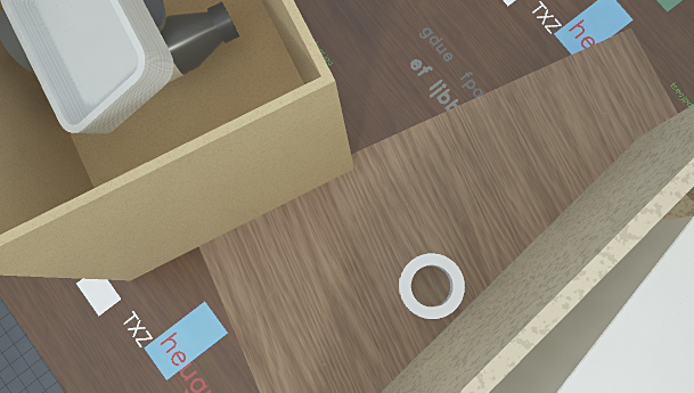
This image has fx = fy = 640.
Prompt: Can you tell if the tray near (84,30) is closer to the camera than the spot at pixel (519,237)?
Response: Yes.

Prompt: Please tell me the depth of the spot at pixel (682,207) as seen from the camera. (Unit: m) Tell me briefly.
Response: The camera is 0.500 meters from the spot at pixel (682,207).

Prompt: Work out whether the spot at pixel (473,320) or the spot at pixel (481,52) is the more distant one. Tell me briefly.
Response: The spot at pixel (481,52) is more distant.

Prompt: What's the distance from my viewpoint to the spot at pixel (51,54) in m? Tell me briefly.
Response: About 0.414 meters from the camera.

Prompt: how far between the spot at pixel (51,54) and the tray near (84,30)
(Unit: m) Tell me briefly.
Response: Looks like 0.028 meters.

Prompt: Measure the straight-line distance from the spot at pixel (519,237) to the spot at pixel (682,207). (Unit: m) Tell me briefly.
Response: That's roughly 0.130 meters.

Prompt: At what distance from the camera does the spot at pixel (150,293) appear in m? Tell me briefly.
Response: It's 0.516 meters away.

Prompt: how far is the spot at pixel (481,52) from the spot at pixel (434,217) in real life
(Unit: m) Tell me briefly.
Response: I get 0.143 meters.

